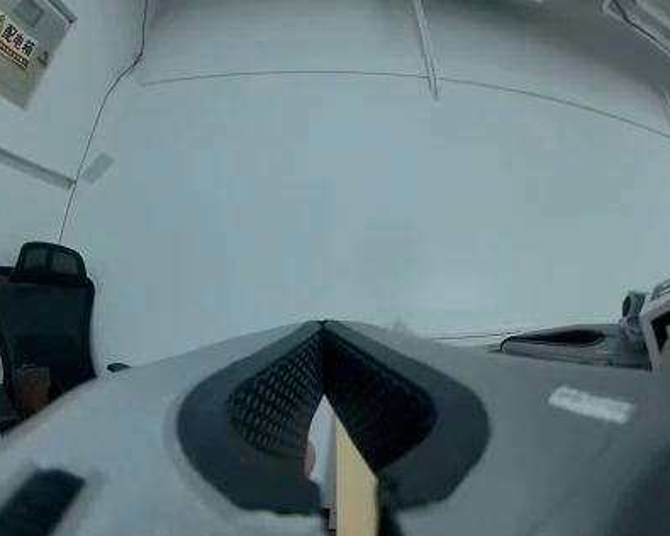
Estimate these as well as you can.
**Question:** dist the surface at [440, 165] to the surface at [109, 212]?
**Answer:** 160.3 centimeters

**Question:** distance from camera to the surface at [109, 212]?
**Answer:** 99.0 centimeters

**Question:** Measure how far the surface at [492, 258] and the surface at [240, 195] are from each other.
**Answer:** 110.2 centimeters

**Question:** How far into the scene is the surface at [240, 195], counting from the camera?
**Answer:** 99.5 centimeters

